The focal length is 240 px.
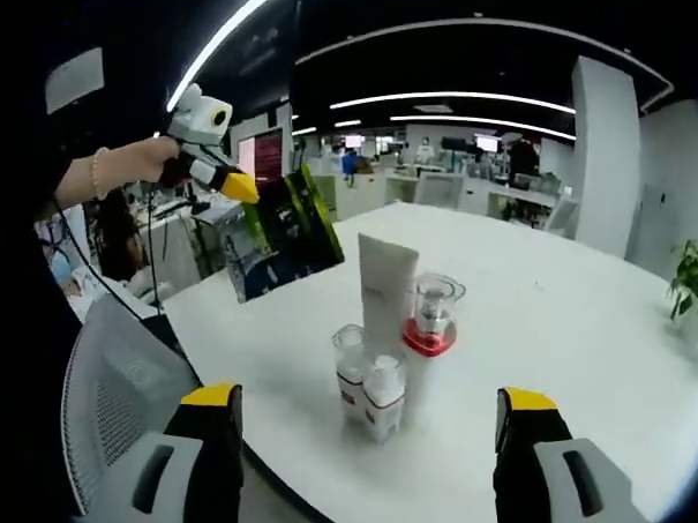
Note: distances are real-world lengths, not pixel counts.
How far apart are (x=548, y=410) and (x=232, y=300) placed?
1.742ft

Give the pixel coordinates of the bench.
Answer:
(578,336)

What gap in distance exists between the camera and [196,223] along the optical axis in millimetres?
1527

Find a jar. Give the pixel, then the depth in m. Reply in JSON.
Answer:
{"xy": [434, 313], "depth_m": 0.163}

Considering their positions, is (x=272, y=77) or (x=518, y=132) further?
(x=518, y=132)

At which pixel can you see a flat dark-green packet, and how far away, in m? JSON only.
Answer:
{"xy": [284, 233], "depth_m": 0.271}

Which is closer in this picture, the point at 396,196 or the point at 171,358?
the point at 171,358

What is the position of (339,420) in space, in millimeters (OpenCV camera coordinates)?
(-13, 177, 230)

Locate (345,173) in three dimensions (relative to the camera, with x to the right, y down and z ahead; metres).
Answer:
(-0.054, -1.173, 3.106)

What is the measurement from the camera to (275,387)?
275mm

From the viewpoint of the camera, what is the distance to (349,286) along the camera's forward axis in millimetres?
501

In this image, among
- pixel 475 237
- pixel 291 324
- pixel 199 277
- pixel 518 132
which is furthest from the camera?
pixel 518 132

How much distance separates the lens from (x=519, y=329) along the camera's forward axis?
13.06 inches

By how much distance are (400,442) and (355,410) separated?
0.214ft

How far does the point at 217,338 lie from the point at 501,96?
5.350 meters

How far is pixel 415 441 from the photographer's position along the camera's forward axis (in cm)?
19.7

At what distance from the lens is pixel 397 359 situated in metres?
0.165

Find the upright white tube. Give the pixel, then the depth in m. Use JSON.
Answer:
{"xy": [388, 291], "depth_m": 0.194}

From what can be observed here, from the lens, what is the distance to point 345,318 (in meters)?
0.405

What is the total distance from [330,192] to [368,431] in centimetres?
391.9

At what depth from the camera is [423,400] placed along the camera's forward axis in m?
0.246
